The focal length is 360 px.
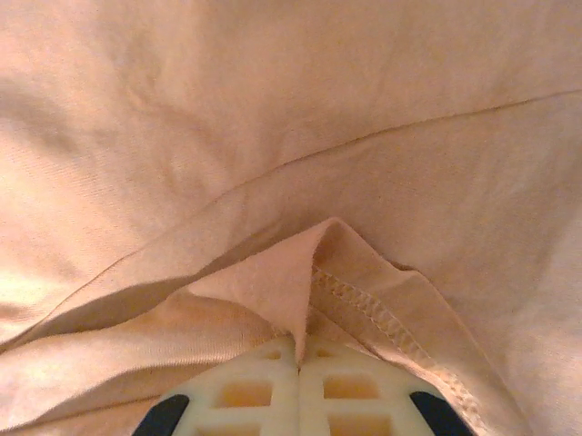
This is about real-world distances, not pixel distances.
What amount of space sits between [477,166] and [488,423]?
0.252ft

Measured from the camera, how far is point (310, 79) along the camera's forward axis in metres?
0.09

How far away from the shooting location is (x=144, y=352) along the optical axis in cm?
10.1

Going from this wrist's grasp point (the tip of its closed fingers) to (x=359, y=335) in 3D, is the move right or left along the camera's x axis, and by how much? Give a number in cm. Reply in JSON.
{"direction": "right", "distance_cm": 1.8}

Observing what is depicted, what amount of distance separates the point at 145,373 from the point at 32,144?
0.228 feet

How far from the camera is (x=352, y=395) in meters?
0.07

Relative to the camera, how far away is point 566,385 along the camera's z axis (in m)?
0.11

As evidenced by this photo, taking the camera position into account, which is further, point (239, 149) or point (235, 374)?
point (239, 149)

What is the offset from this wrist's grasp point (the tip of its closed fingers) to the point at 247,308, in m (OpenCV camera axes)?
(-0.014, -0.010, 0.008)

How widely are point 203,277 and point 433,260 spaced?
66mm

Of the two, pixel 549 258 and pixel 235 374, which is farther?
pixel 549 258

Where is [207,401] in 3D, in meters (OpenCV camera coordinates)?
(-0.015, 0.032, 0.062)

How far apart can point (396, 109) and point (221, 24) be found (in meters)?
0.05

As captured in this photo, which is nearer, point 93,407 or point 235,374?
point 235,374

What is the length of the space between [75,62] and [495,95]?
10.8cm

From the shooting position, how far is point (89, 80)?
9.0 cm

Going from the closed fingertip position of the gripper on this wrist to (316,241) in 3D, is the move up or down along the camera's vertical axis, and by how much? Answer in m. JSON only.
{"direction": "up", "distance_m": 0.030}

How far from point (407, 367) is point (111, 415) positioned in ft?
0.29

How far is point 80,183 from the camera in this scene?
94mm

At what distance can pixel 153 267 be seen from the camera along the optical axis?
10.1 cm

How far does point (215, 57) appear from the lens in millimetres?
88

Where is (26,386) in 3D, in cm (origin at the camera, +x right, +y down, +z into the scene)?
(-7.9, 5.0, 10.3)

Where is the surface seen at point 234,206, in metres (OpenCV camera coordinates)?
(-0.017, -0.003, 0.099)

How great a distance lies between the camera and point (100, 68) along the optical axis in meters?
0.09

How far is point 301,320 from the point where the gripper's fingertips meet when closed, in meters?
0.01
